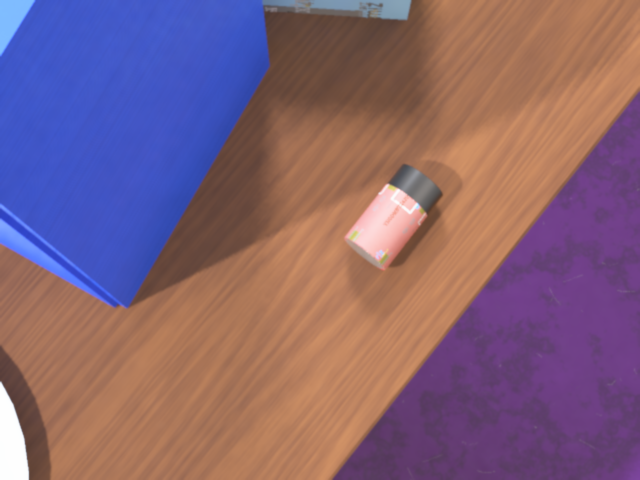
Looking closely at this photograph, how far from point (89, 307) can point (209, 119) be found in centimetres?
15.7

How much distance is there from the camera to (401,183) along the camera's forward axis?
872 mm

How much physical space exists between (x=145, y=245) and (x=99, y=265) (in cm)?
9.2

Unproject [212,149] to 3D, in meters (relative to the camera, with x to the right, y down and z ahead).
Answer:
(-0.068, -0.057, 0.879)

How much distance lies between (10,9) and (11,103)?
42 millimetres

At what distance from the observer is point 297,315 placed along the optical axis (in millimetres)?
889

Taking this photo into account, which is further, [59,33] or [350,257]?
[350,257]

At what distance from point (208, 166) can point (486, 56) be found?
0.20m

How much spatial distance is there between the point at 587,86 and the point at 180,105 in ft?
1.02

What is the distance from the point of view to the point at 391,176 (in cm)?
90.4

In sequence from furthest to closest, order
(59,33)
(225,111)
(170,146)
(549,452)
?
(549,452)
(225,111)
(170,146)
(59,33)

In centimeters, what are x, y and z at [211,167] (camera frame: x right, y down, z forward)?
(-7.1, -4.7, 90.4)

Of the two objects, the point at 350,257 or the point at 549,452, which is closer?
the point at 350,257

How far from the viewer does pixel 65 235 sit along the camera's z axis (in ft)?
2.12

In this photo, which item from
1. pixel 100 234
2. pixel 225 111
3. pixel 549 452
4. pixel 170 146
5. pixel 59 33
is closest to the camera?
pixel 59 33

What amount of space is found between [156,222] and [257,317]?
0.10 meters

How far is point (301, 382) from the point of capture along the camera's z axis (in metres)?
0.88

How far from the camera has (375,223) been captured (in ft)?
2.84

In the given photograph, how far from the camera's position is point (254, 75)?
34.73 inches

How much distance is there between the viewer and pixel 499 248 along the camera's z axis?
896 millimetres

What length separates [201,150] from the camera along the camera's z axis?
84.7 centimetres

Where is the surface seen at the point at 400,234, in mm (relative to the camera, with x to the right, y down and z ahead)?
(50, -3, 868)
